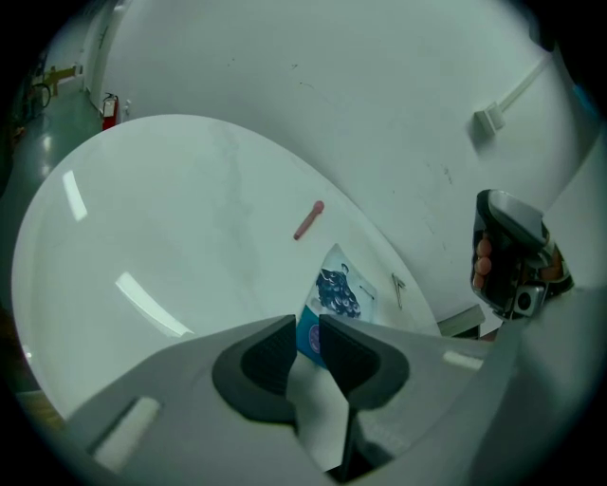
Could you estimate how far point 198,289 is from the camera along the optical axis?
78mm

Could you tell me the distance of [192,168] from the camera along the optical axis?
12.3 cm

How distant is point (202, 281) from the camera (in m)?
0.08

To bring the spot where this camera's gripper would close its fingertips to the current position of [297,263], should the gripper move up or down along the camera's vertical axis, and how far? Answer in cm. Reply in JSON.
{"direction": "up", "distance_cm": 3.4}

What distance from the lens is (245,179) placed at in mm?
171

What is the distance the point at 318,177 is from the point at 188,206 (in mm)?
343

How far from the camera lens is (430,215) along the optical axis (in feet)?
1.39

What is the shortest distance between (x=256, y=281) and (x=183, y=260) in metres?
0.06

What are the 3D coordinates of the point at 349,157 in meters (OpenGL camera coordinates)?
(0.136, 0.274, -0.398)

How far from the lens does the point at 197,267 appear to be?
0.09 metres

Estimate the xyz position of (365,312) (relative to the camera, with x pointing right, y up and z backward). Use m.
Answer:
(0.082, -0.094, -0.179)

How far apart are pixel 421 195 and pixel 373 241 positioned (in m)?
0.26

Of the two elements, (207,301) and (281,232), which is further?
(281,232)

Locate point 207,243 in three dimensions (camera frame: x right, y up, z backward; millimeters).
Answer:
(-76, 1, -98)

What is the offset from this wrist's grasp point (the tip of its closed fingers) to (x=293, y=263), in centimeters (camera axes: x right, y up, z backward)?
(-2.1, 3.4, -3.6)

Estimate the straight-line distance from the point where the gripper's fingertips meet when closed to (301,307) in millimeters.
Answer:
18

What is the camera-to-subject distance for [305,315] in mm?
120

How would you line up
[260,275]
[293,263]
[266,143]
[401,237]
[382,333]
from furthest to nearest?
1. [401,237]
2. [266,143]
3. [293,263]
4. [260,275]
5. [382,333]

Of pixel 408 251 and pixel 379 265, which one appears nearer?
pixel 379 265

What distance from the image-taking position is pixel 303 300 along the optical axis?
12.8cm

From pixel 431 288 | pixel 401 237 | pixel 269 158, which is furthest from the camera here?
pixel 431 288

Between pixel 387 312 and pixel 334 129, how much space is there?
491 millimetres

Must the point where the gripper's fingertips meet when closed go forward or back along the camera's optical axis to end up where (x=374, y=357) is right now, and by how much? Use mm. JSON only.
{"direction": "back", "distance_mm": 58}

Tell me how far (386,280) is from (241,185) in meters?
0.33

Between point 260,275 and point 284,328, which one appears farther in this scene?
point 260,275

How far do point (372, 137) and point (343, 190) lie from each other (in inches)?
7.53

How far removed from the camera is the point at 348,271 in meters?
0.21
